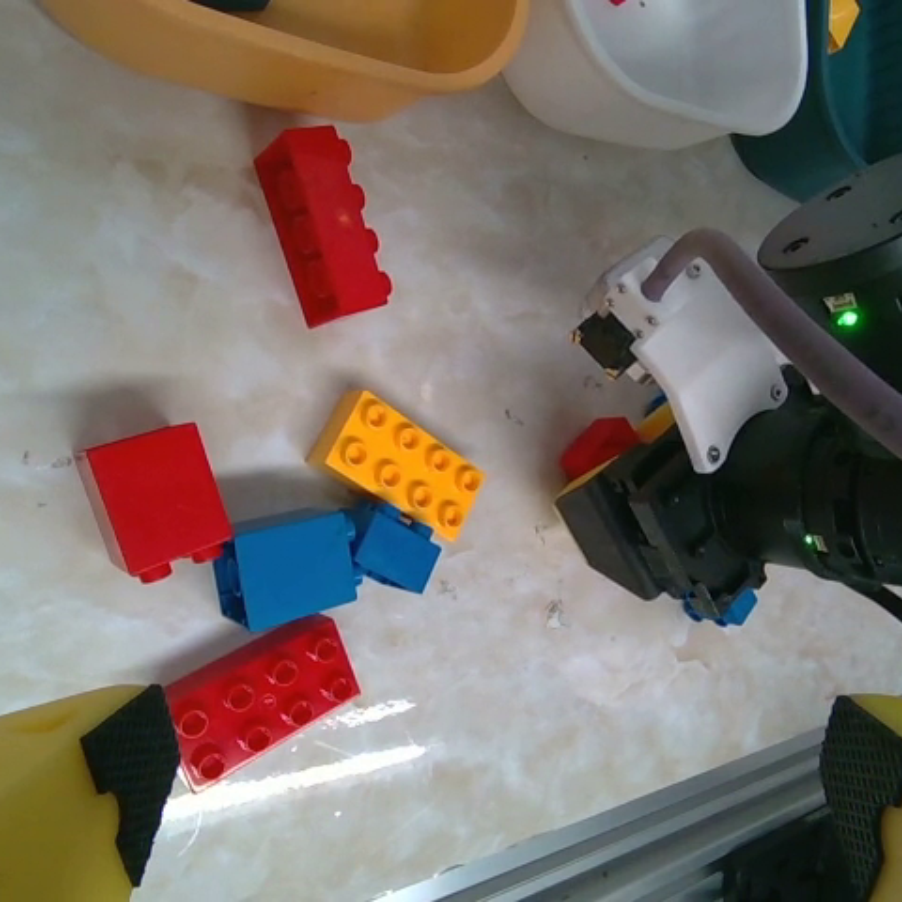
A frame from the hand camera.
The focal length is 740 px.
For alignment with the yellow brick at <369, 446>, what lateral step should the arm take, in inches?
left 1.9 in
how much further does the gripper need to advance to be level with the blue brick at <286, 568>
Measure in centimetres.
around 13.2 cm
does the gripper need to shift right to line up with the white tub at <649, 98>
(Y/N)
Y
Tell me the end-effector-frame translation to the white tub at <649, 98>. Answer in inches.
right 2.4 in, up 2.8 in and forward 10.2 in
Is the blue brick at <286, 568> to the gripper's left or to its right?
left
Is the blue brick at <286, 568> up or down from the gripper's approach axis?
down
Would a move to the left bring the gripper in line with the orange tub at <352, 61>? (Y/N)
Y
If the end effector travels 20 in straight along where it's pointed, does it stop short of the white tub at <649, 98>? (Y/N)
N
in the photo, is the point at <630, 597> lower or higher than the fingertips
higher
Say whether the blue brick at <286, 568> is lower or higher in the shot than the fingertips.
higher
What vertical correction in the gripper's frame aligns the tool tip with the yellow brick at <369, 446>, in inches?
down 1.7 in
